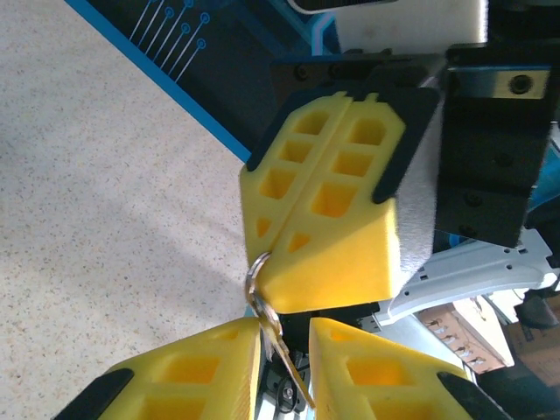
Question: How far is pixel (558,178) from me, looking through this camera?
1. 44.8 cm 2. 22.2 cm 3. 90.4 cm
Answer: 1. 44.8 cm

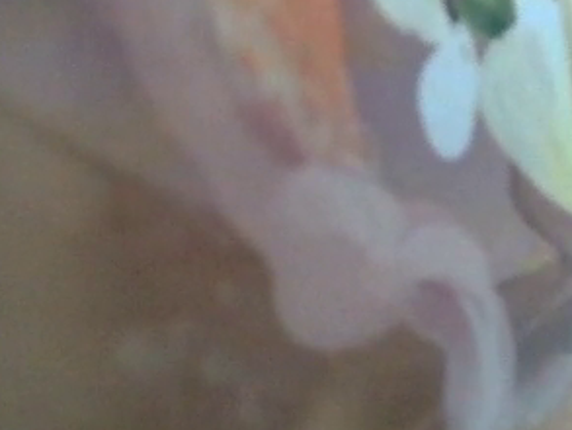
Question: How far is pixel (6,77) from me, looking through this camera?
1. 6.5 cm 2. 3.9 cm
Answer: 2. 3.9 cm

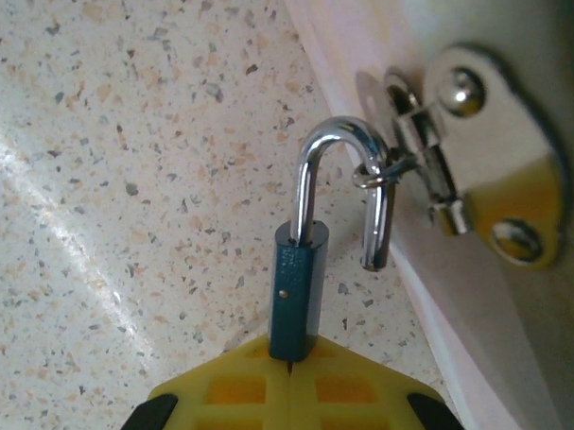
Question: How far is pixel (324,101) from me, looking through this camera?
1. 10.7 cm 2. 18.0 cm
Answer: 1. 10.7 cm

